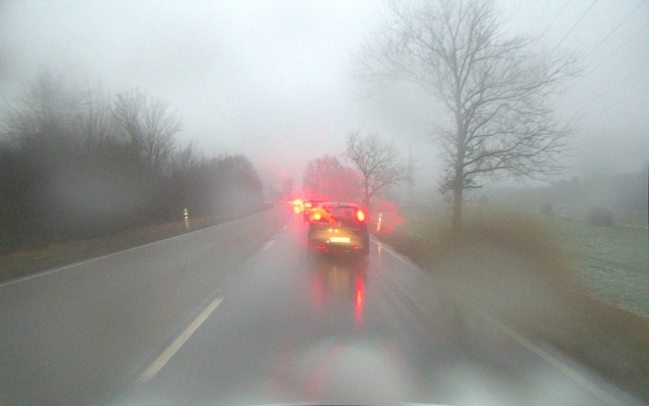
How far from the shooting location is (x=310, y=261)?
13659 mm

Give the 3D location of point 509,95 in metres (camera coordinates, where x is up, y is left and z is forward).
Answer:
(4.67, -8.45, 25.59)

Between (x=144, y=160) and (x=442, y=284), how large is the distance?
6550 cm

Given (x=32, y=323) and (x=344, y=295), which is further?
(x=344, y=295)

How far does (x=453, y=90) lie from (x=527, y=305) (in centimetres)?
1955

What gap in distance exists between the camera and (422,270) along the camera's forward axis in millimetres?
12011

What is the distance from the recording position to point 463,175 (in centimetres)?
2682

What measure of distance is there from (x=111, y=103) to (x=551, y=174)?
22641mm

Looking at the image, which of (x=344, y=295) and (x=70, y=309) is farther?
(x=344, y=295)

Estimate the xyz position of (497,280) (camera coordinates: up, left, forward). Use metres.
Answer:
(-1.34, -2.92, 9.52)

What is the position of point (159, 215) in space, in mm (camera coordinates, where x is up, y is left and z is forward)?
(-959, 11143, 35613)

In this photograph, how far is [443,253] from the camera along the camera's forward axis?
1526 cm

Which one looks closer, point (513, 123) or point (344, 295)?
point (344, 295)

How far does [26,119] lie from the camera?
21.6 meters

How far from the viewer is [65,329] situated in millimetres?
6392

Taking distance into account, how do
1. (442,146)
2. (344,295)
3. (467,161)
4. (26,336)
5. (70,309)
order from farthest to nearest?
(442,146) > (467,161) > (344,295) > (70,309) > (26,336)

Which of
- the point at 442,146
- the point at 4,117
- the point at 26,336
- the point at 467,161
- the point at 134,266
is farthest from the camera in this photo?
the point at 442,146

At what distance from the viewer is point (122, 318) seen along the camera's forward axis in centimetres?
682

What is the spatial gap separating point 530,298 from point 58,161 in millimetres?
20153

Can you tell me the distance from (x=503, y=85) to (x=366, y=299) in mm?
15581

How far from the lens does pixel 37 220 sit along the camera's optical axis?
21233 millimetres

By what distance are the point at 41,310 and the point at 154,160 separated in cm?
6625

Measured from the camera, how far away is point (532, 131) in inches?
948
